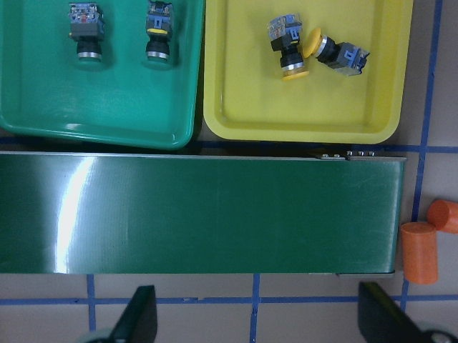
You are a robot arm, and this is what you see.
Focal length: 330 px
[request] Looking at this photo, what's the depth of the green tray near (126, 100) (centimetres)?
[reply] Somewhere near 44.9 centimetres.
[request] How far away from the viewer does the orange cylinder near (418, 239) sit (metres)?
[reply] Roughly 0.468 metres.
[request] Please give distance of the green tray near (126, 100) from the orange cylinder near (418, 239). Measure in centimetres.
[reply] 45.0 centimetres or so.
